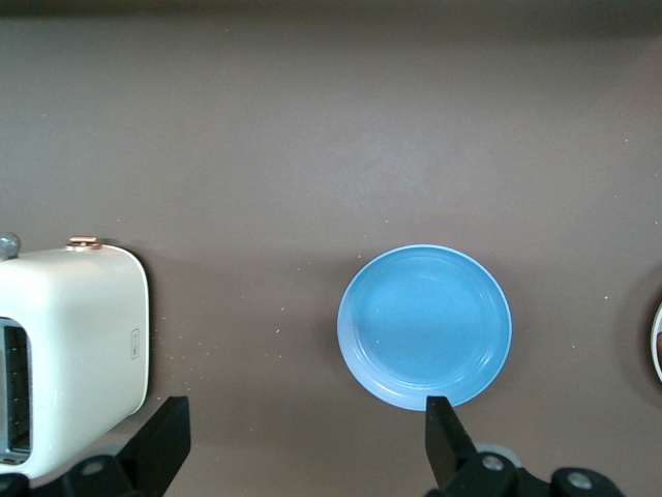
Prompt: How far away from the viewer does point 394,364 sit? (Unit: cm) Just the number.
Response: 49.0

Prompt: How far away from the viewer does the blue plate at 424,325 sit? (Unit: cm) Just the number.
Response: 48.0

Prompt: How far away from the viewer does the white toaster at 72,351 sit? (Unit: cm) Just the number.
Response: 39.8

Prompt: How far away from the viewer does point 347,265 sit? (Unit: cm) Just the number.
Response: 49.3

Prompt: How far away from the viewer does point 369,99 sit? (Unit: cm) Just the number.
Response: 46.9

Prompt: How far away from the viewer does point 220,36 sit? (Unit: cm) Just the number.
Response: 48.5

